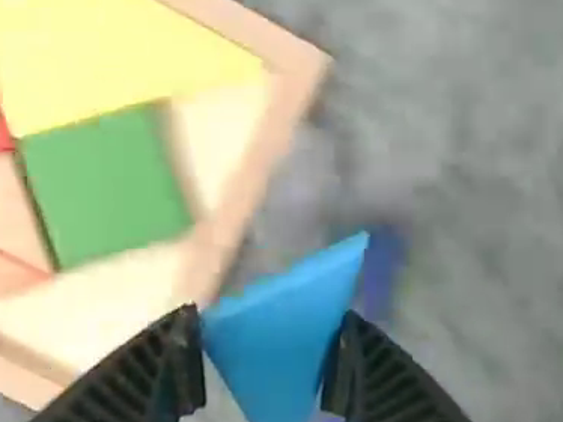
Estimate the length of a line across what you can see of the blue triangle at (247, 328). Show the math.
True size ≈ 2.4 cm
Opposite edges: (202, 313), (326, 355)
Size in pixels = √((326 - 202)² + (355 - 313)²) = 131 px
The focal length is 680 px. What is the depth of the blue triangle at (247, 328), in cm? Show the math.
Distance = focal length × true size / size in pixels = 680 × 2.4 / 131 = 12.5 cm
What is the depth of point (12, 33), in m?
0.172
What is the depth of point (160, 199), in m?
0.179
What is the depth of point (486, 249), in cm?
19.9
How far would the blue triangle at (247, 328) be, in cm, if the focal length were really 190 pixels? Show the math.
Distance = focal length × true size / size in pixels = 190 × 2.4 / 131 = 3.5 cm
